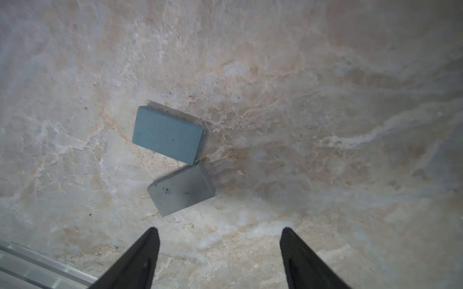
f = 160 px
Q1. From the tips of the fingers, how far forward along the approach axis is the teal-blue eraser at [167, 134]?
A1. about 0.035m

Q2. right of the claw: the teal-blue eraser at [167, 134]? Return a boolean.
A2. false

